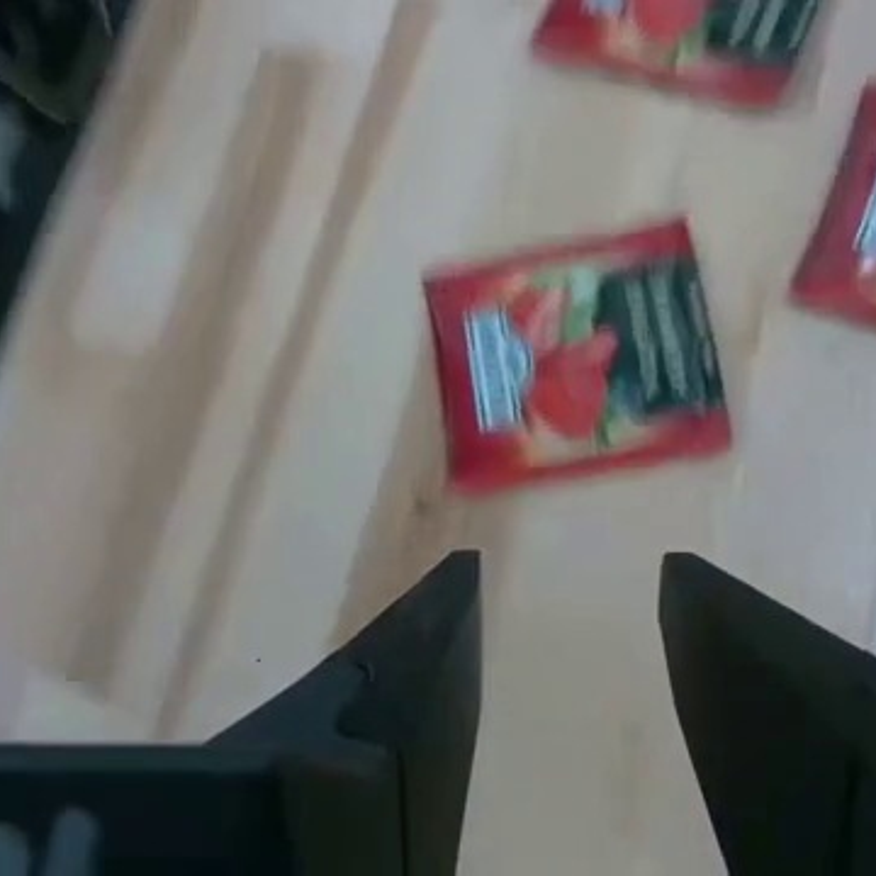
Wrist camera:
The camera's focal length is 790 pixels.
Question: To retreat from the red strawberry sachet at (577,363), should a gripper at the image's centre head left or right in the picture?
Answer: Left

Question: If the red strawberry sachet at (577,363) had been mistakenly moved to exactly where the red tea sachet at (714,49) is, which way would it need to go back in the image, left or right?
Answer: Left

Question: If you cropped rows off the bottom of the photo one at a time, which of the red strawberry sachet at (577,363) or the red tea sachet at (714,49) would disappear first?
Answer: The red strawberry sachet

